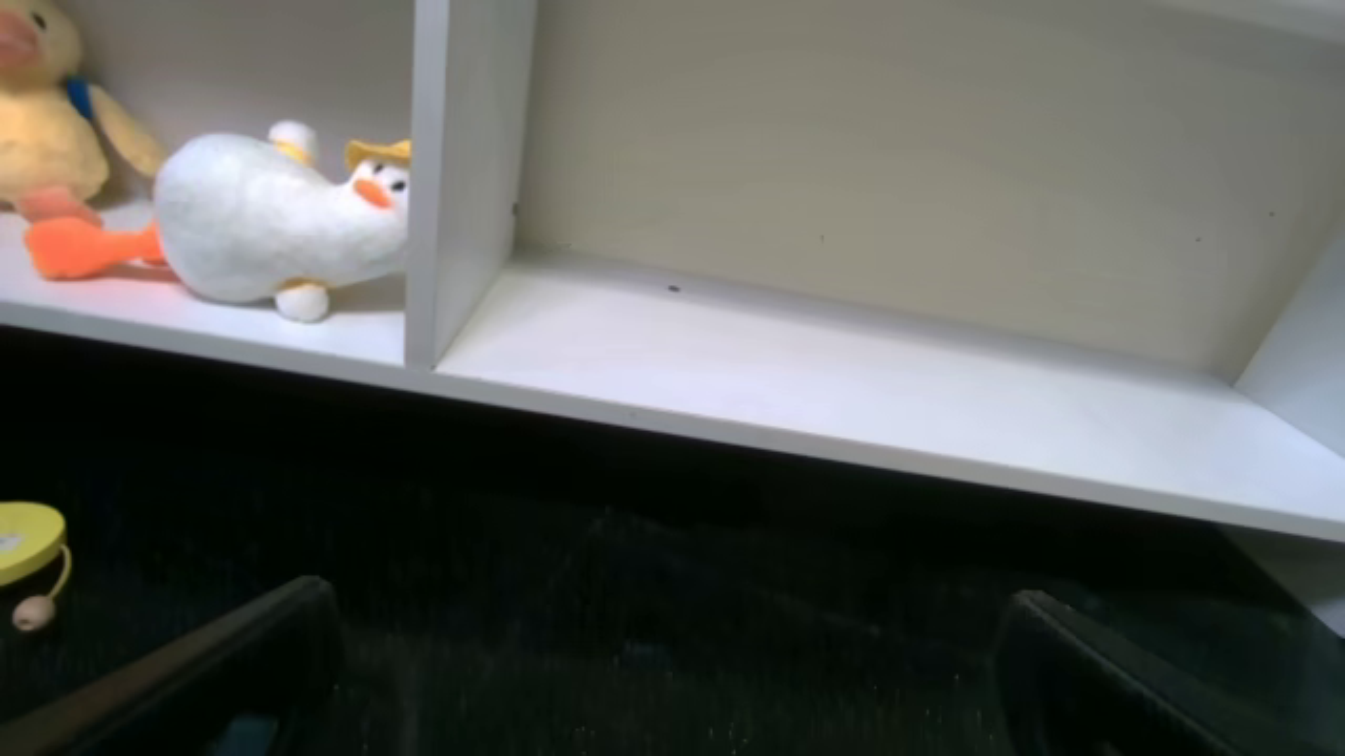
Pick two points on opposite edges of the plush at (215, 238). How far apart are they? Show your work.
Actual size: about 7.4 cm
Opposite edges: (206, 296), (233, 135)
Size in the image = sqrt((233 - 206)^2 + (296 - 135)^2) = 163 px
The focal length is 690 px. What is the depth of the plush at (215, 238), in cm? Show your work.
Depth = focal length * actual size / size in the image = 690 * 7.4 / 163 = 31.3 cm
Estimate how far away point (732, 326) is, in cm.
41.7
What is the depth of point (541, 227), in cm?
47.1
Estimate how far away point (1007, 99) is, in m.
0.43
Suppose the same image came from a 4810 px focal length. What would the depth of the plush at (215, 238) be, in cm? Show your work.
Depth = focal length * actual size / size in the image = 4810 * 7.4 / 163 = 218.4 cm
